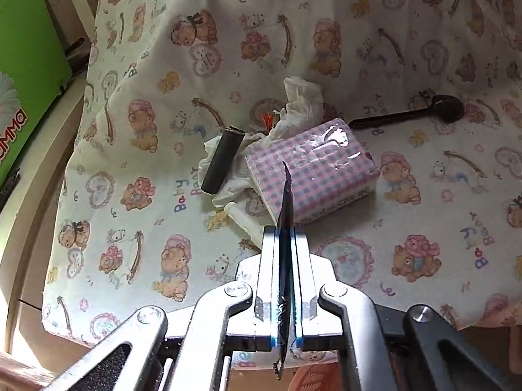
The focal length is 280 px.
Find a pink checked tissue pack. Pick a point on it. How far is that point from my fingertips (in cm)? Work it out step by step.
Where the fingertips would meet: at (279, 234), depth ~ 13.1 cm
Pink checked tissue pack: at (331, 168), depth ~ 17.0 cm
Ahead = object depth - fingertip depth = 17.0 - 13.1 = 3.9 cm
Right of the fingertips ~ 3.2 cm
Down from the fingertips ~ -3.0 cm
Straight-line distance = sqrt(ahead**2 + right**2 + down**2) = sqrt(3.9**2 + 3.2**2 + (-3.0)**2) = 5.9 cm
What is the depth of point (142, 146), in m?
0.228
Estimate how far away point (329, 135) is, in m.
0.187
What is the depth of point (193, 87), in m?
0.219
